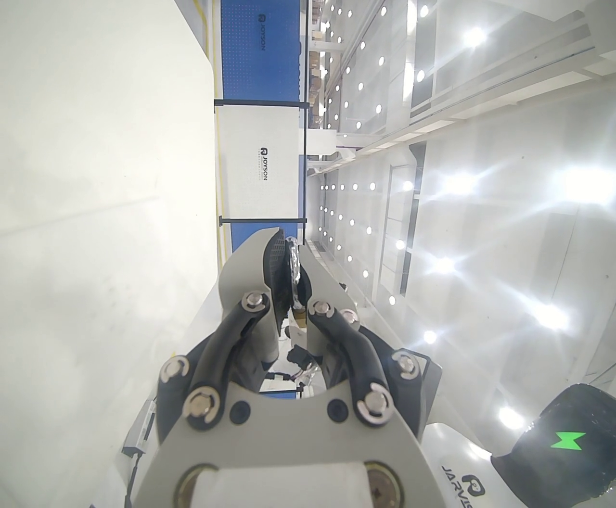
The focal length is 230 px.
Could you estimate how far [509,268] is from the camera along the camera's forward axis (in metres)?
3.208

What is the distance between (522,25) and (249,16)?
143.63 inches

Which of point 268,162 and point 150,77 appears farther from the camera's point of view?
point 268,162

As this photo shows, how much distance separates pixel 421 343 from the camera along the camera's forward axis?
4799 millimetres

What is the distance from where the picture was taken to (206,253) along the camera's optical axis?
23.93 inches

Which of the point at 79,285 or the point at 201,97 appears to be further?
the point at 201,97

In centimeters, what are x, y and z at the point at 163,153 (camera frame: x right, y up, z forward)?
(-21.2, 15.7, 35.2)

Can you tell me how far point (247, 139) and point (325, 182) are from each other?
633.1cm

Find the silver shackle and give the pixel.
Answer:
(293, 274)

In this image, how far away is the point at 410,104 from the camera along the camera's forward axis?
16.199 feet

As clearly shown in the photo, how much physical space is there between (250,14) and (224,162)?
1.596 metres

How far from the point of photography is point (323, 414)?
6.0cm

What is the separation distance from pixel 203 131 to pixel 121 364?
1.648 feet

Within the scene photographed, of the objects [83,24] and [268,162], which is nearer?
[83,24]

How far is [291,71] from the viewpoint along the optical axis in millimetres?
2520

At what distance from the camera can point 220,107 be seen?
2.587 m

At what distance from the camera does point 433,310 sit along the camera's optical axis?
456.2 cm

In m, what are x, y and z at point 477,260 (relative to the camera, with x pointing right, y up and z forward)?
(2.949, -0.100, 3.708)
